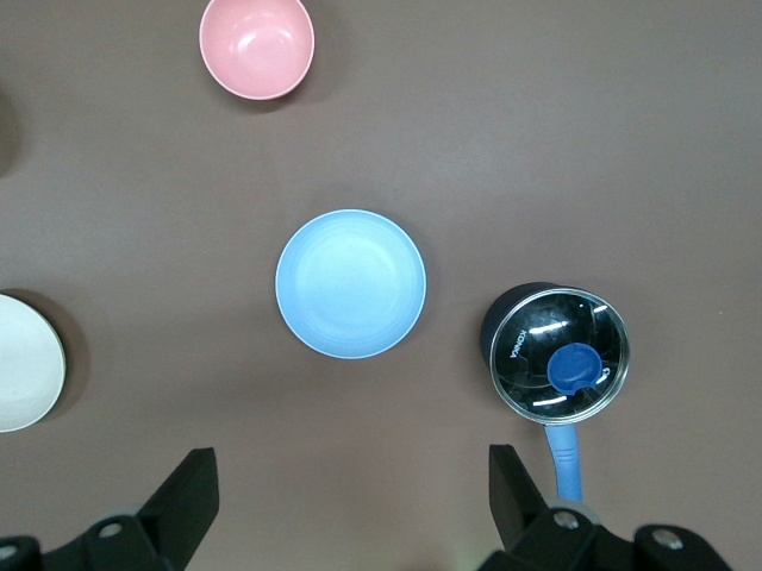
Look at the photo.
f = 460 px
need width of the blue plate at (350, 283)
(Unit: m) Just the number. 0.199
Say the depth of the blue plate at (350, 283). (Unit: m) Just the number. 0.622
